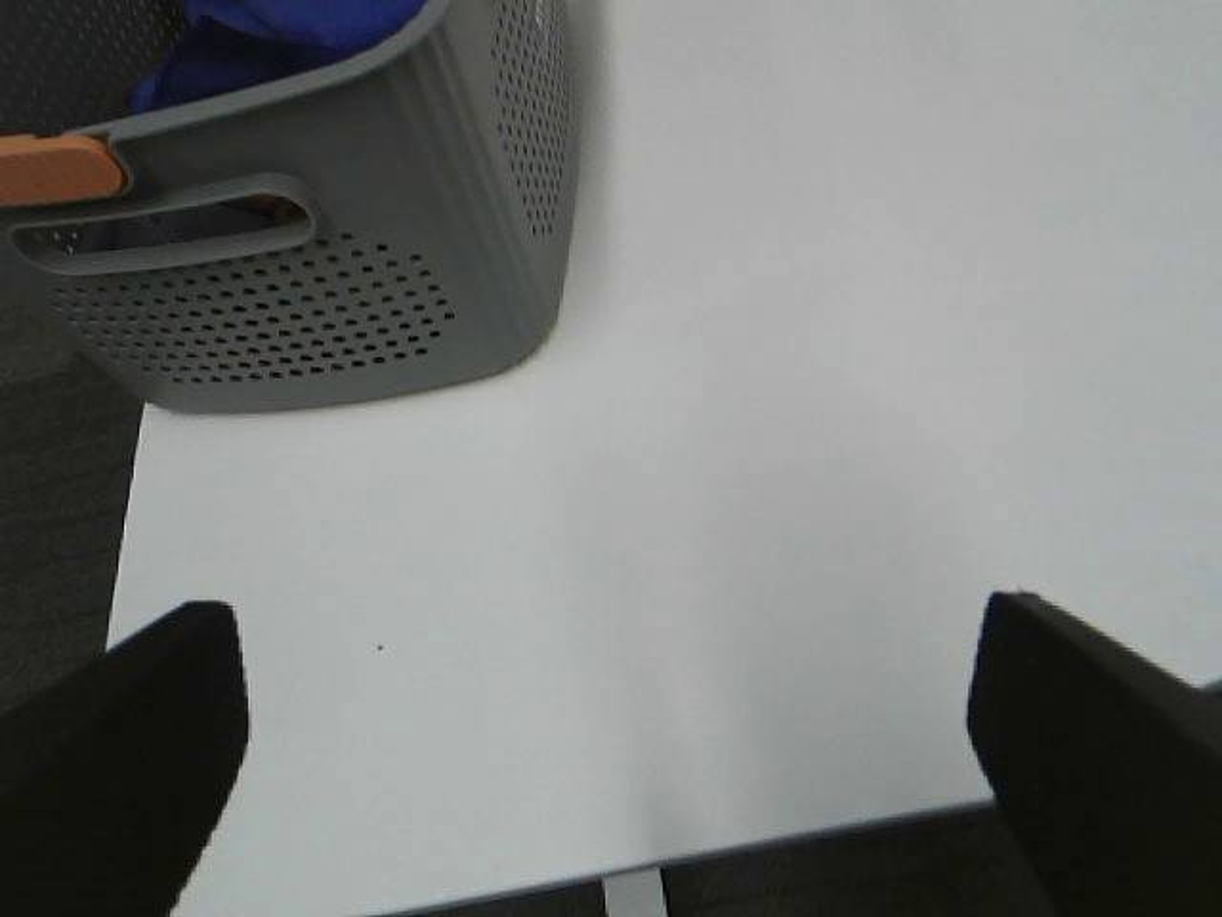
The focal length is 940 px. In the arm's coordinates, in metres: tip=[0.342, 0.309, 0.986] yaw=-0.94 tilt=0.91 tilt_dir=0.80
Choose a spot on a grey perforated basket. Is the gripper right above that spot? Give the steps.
Grey perforated basket: pixel (344, 289)
Spot straight below the gripper: (740, 865)
Error right in the picture ≈ -0.145 m
Error up in the picture ≈ 0.210 m
Picture right, in the arm's axes = (cos(yaw), sin(yaw)) = (cos(-0.94), sin(-0.94)) = (0.590, -0.808)
Picture up, in the arm's axes = (-sin(yaw), cos(yaw)) = (0.808, 0.590)
Move = error right × picture right + error up × picture up = -0.145 × (0.590, -0.808) + 0.210 × (0.808, 0.590) = (0.084, 0.241) m
Target = tip + move = (0.342, 0.309) + (0.084, 0.241) = (0.426, 0.550) m
Distance to move = √(0.084² + 0.241²) = 0.255 m
Lined up (within 0.02 m)? 0.255 ≥ 0.02, so no
